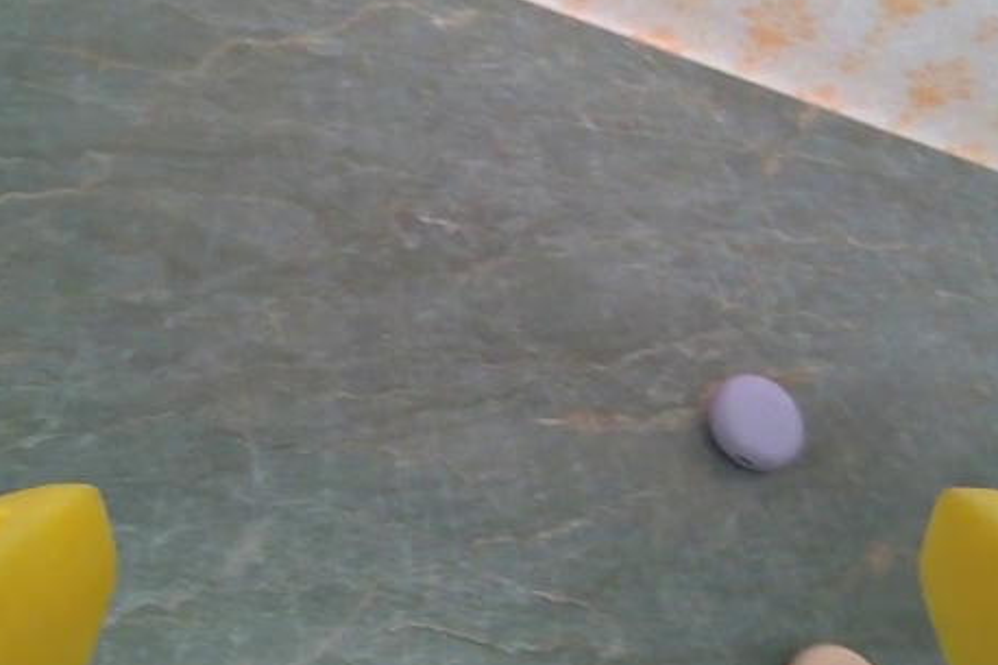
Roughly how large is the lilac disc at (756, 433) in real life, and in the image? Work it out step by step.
Real size ≈ 4.6 cm
Edges: (756, 378), (756, 469)
Size in the image = 469 - 378 = 91 px
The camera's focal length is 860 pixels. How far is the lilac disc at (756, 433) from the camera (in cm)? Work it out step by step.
Depth = focal length * real size / size in the image = 860 * 4.6 / 91 = 43.5 cm
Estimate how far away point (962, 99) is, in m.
0.667
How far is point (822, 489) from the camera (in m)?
0.440
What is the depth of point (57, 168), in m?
0.405
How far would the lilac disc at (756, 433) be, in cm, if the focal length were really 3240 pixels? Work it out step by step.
Depth = focal length * real size / size in the image = 3240 * 4.6 / 91 = 163.8 cm
